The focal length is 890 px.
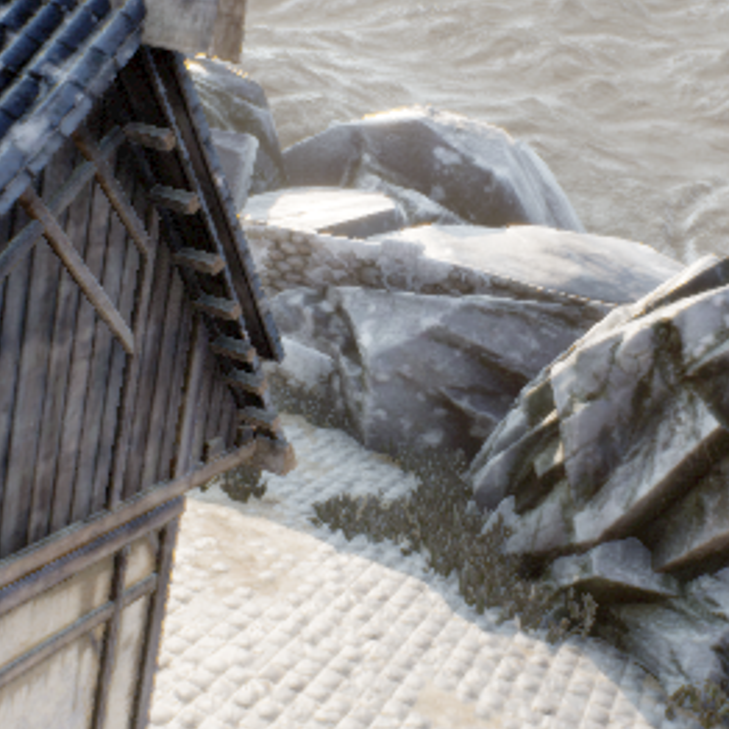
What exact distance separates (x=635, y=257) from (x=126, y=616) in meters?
19.1

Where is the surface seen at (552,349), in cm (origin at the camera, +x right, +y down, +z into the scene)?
(331, -33, 1537)

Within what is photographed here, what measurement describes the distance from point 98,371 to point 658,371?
333 inches

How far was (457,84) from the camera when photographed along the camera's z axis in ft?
194

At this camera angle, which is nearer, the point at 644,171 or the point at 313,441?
the point at 313,441

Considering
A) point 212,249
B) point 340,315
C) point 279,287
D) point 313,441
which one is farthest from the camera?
point 279,287

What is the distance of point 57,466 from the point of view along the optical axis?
4907 millimetres

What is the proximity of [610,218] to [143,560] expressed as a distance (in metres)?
37.7

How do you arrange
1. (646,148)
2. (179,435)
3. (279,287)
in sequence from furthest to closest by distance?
(646,148)
(279,287)
(179,435)

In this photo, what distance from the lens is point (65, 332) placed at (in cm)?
463

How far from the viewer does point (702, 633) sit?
1032 cm

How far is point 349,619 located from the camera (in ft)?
34.4

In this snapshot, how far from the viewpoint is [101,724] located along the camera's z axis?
19.6ft

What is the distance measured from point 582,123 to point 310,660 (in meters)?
49.8

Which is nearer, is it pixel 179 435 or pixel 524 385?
pixel 179 435

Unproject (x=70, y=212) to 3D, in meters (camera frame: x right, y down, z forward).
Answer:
(-1.42, -0.76, 4.39)

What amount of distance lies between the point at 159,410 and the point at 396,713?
16.2ft

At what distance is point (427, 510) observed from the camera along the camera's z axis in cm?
1288

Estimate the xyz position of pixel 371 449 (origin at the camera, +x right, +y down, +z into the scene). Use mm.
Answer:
(173, 1326, 15216)

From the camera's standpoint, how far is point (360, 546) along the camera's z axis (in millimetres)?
12094

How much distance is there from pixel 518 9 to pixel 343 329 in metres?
67.4

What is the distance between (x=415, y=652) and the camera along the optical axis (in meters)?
10.1
